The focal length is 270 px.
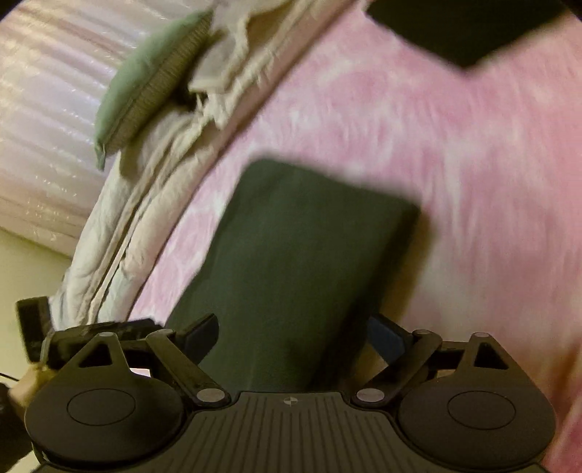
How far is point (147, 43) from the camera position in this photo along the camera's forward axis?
35.5 cm

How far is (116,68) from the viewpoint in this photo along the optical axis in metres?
0.961

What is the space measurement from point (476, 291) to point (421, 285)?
0.046m

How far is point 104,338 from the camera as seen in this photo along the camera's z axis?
7.5cm

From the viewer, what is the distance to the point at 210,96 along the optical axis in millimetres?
433

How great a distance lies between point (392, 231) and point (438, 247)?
0.040 m

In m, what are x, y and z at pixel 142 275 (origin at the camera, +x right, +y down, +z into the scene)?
(-0.338, 0.051, 0.572)

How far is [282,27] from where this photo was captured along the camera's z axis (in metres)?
0.386

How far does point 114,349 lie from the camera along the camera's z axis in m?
0.069

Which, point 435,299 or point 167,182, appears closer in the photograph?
point 435,299

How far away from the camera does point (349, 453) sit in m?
0.039

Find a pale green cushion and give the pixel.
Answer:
[145, 80]

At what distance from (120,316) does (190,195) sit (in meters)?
0.391

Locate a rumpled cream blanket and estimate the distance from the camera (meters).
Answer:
[138, 226], 0.527 meters

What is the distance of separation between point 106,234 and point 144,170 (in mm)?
185

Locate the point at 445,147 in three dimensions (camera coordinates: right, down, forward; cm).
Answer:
(15.4, -10.2, 21.1)

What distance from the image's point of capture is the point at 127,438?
3.7cm

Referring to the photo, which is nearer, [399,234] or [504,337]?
[504,337]

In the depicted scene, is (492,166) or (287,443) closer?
(287,443)
